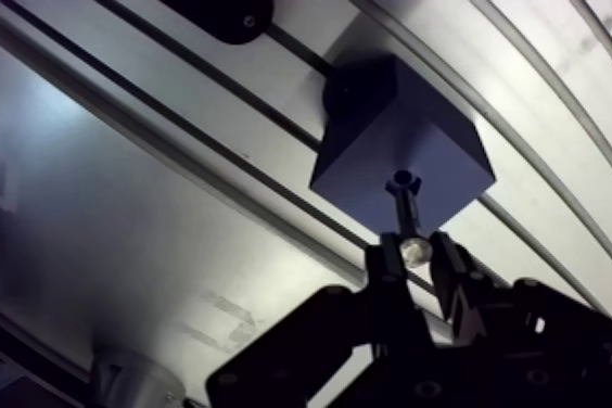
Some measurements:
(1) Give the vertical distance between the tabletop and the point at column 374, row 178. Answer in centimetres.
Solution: 6.5 centimeters
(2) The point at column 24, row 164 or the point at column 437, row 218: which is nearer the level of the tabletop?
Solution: The point at column 24, row 164
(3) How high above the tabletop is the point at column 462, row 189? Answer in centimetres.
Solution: 6.6 centimeters
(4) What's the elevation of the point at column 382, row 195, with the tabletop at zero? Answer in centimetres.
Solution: 6.5 centimeters
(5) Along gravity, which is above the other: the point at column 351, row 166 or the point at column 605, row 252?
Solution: The point at column 351, row 166
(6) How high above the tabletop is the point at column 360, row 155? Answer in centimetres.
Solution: 6.5 centimeters
